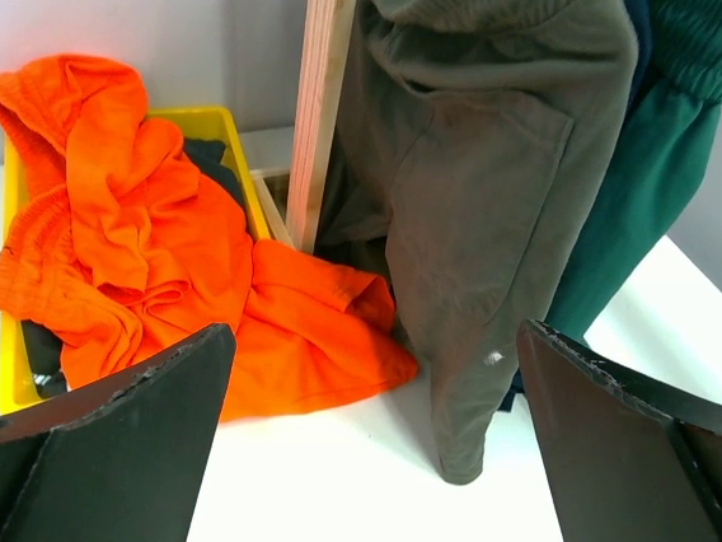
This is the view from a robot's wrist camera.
depth separation the point at x=388, y=331 to the yellow bin at x=210, y=125 - 12 centimeters
the orange shorts at x=134, y=246 or the point at x=460, y=363 farther away - the orange shorts at x=134, y=246
estimated depth of the point at x=626, y=318 - 66 centimeters
depth to the point at x=155, y=425 - 10 centimeters
lens-to-point at x=106, y=242 distance - 48 centimeters
